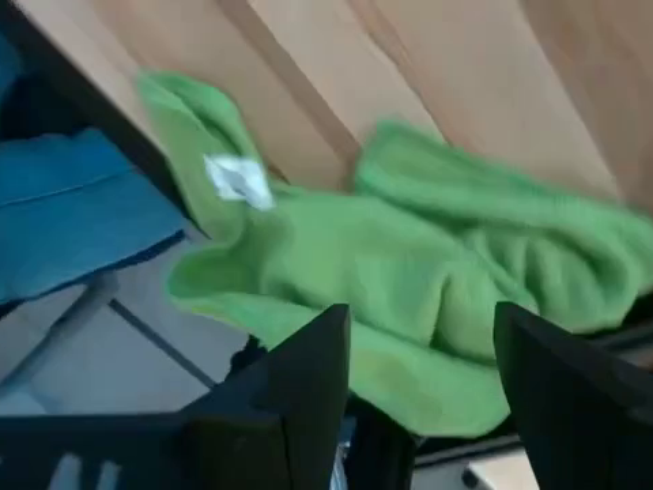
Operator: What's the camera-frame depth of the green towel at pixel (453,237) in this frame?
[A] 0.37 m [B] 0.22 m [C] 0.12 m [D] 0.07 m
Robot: B
